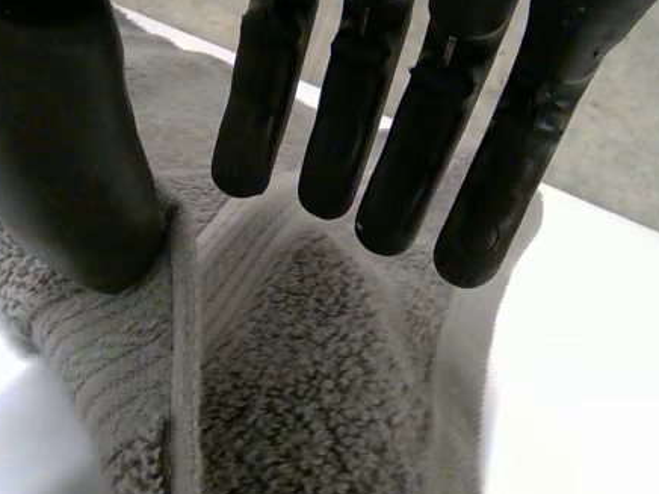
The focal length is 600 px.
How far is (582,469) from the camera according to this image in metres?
0.27

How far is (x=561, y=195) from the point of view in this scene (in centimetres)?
54.2

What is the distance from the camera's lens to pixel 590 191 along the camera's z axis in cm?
61.0

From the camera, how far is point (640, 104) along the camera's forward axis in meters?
0.58

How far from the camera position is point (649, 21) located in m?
0.56

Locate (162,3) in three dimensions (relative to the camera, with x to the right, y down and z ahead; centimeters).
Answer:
(-21.3, -30.9, 76.0)

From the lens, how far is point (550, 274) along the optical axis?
413 millimetres

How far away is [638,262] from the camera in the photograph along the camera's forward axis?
47.8 cm

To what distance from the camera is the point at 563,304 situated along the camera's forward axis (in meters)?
0.39

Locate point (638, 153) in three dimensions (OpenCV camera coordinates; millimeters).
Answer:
(291, -88, 587)

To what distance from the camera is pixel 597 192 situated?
1.993 ft

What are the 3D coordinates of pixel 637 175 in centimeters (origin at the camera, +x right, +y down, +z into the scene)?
(29.2, -6.7, 59.1)
